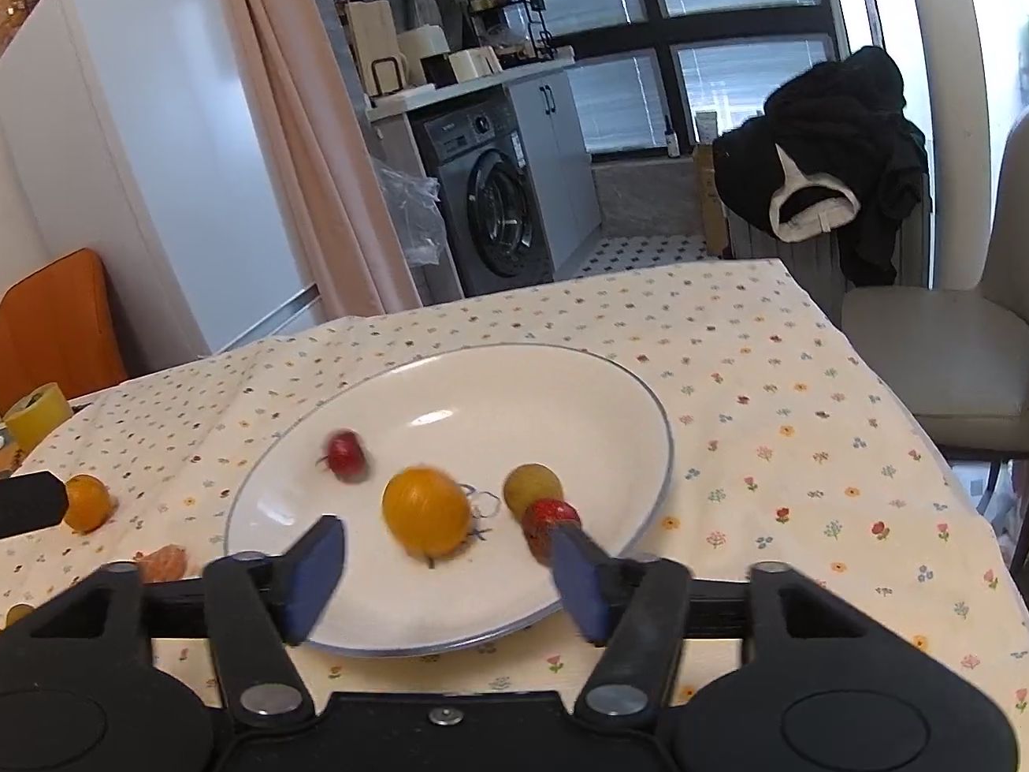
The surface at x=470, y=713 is 12.6 cm above the tabletop.
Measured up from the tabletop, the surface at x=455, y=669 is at 0.0 cm.
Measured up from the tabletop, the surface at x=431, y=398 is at 2.3 cm.
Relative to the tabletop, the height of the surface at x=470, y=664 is 0.0 cm.
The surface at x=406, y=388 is 3.0 cm above the tabletop.
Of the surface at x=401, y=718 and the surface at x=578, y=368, the surface at x=578, y=368 is lower.
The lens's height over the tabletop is 18.2 cm.
